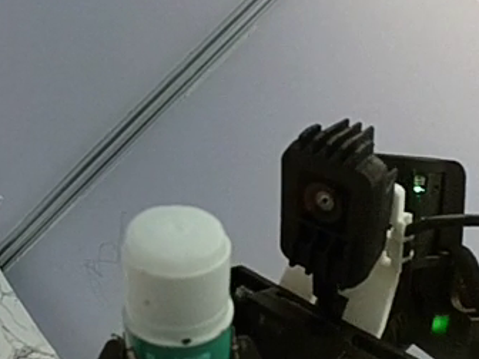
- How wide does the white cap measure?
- The real-world width of the white cap is close to 0.016 meters.
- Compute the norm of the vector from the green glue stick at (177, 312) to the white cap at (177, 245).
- Between the green glue stick at (177, 312) and the white cap at (177, 245), the distance is 0.011 meters.
